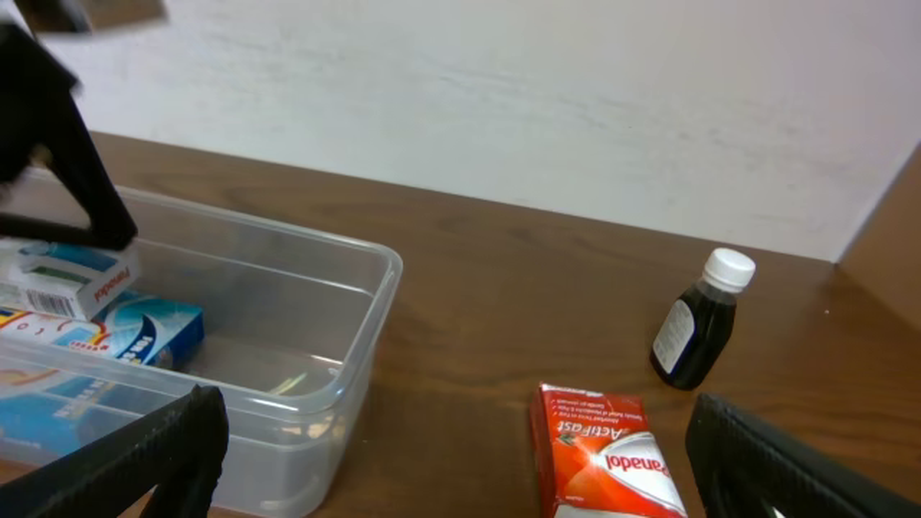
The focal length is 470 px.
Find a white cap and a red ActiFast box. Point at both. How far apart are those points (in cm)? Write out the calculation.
White cap: at (730, 266), depth ≈ 32.7 cm
Red ActiFast box: at (602, 469), depth ≈ 24.8 cm
Gap across the image ≈ 15.7 cm
Depth gap = 32.7 − 24.8 = 7.9 cm
Straight-line distance = √(gap across the image² + depth gap²) = √(15.7² + 7.9²) = 17.6 cm
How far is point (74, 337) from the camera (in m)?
0.263
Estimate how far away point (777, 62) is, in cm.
52.3
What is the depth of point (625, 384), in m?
0.362
